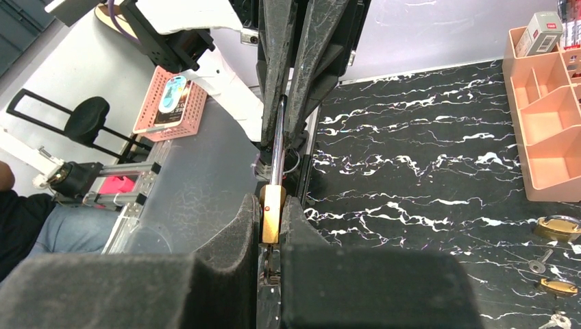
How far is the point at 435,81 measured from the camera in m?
0.69

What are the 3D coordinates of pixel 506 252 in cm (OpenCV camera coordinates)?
(33.9, 13.3, 46.1)

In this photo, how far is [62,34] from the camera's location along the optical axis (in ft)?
6.68

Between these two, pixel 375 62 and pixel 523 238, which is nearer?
pixel 523 238

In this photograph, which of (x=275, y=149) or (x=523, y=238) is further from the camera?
(x=523, y=238)

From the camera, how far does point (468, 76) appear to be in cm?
65.9

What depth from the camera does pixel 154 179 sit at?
915mm

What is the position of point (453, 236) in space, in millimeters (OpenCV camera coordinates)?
(277, 117, 504)

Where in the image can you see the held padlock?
(272, 214)

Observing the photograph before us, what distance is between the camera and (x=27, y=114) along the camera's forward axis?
1767 mm

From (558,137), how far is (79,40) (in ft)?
8.94

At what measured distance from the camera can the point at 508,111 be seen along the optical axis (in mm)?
580

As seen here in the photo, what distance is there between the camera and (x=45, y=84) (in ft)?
6.33

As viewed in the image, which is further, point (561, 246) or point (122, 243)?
point (122, 243)

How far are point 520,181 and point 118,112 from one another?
8.660ft

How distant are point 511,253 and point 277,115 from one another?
19.38 inches

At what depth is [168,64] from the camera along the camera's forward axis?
0.45 meters

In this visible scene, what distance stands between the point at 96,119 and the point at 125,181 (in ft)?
3.26
